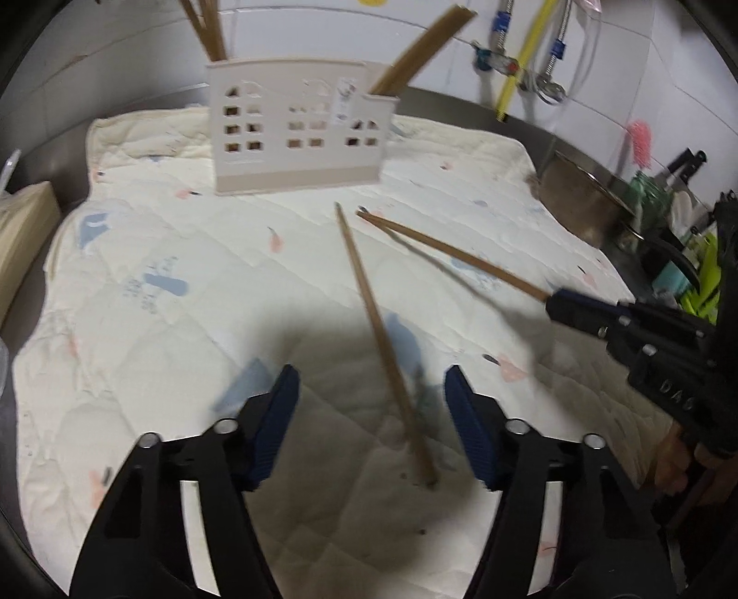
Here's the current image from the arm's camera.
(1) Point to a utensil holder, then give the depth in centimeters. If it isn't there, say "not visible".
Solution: (300, 133), 23 cm
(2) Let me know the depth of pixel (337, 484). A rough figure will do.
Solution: approximately 11 cm
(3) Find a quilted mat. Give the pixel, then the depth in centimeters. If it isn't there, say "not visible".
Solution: (184, 239), 20 cm
